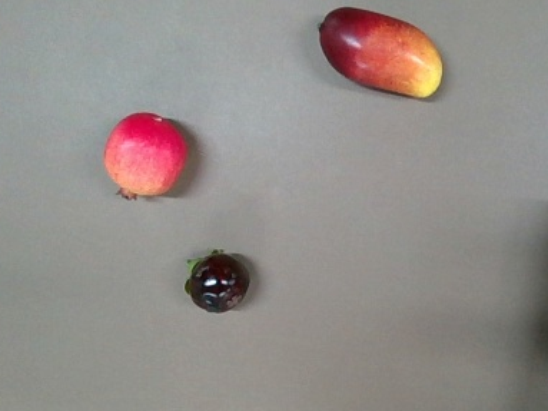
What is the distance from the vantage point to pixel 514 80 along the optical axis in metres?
0.537

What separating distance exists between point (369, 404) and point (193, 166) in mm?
319

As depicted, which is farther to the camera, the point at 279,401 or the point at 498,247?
the point at 279,401

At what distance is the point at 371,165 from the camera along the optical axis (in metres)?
0.568

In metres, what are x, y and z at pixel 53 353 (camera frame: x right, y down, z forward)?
(-0.246, 0.166, 0.645)

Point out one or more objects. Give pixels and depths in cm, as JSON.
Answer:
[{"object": "red-and-yellow mango-shaped fruit", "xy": [381, 50], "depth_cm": 50.2}, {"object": "dark round fruit", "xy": [218, 282], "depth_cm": 55.6}, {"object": "pinkish-red round fruit", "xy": [146, 155], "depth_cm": 53.5}]

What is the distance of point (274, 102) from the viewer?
580 millimetres

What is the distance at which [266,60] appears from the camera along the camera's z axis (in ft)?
1.895

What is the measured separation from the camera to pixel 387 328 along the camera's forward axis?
578 mm

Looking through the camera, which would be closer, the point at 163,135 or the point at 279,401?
the point at 163,135

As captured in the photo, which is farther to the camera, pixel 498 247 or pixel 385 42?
pixel 498 247

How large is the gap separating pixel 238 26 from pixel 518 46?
0.279m

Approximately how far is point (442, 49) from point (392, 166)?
12.5cm

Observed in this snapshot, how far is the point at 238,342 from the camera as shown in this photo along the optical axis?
1.994 ft

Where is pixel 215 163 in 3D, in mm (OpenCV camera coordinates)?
(-59, -42, 595)

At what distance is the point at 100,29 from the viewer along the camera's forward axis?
60.3 cm

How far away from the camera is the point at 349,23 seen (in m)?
0.507

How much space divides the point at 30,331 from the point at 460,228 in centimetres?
48.5
